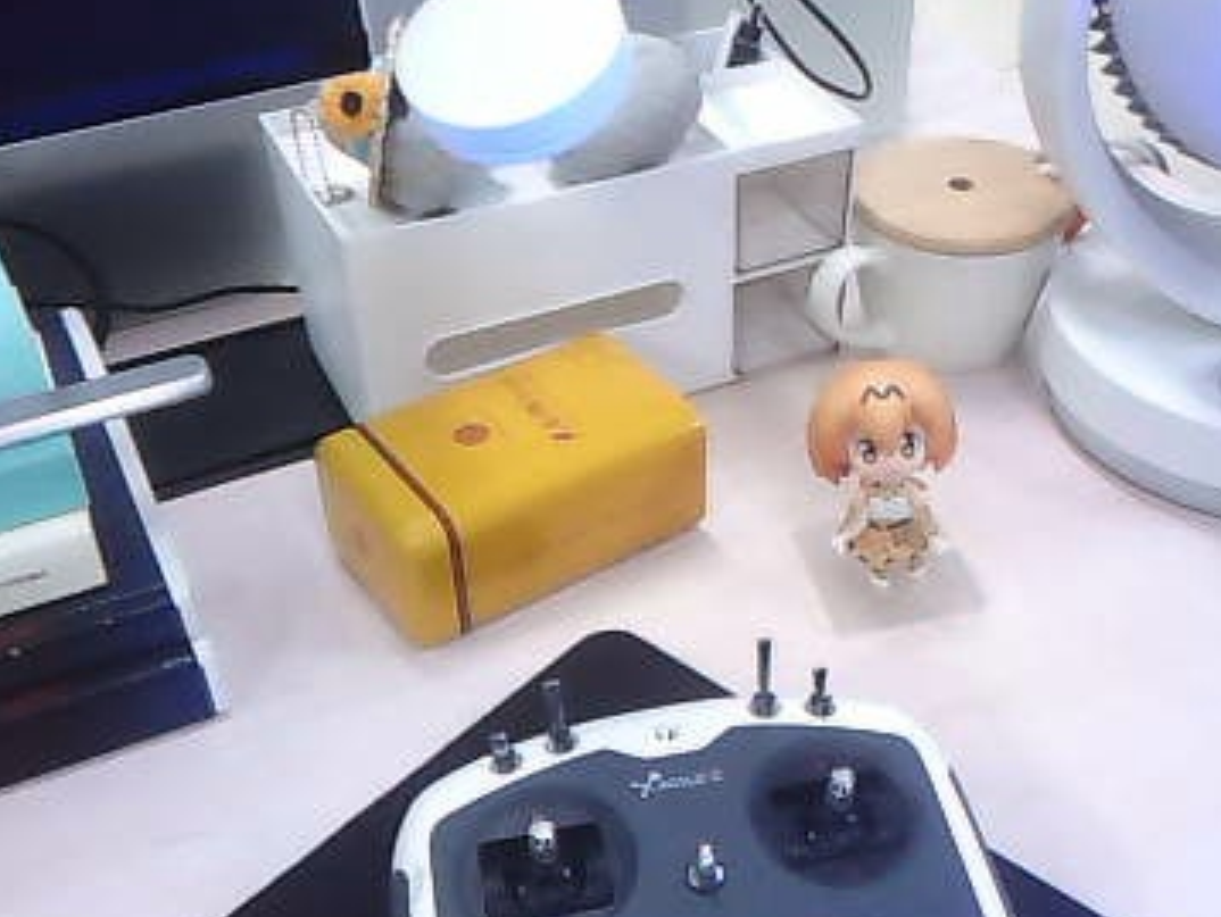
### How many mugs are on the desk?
One mug

### For the yellow box at (509,482), is its width over 7.2 centimetres?
Yep.

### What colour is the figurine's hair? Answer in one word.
Orange

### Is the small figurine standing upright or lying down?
The figurine is standing upright.

